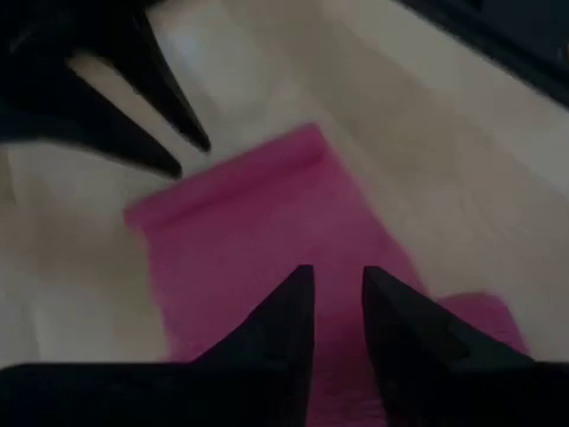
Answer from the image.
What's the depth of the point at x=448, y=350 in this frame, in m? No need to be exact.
Approx. 0.06 meters

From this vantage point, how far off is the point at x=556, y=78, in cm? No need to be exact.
Approx. 16 centimeters

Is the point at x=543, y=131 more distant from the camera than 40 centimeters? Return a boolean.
False

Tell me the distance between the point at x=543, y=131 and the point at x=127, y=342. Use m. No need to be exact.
Approx. 0.20 meters

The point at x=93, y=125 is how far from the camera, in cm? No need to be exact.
Approx. 16 centimeters

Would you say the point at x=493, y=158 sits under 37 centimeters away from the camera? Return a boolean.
True

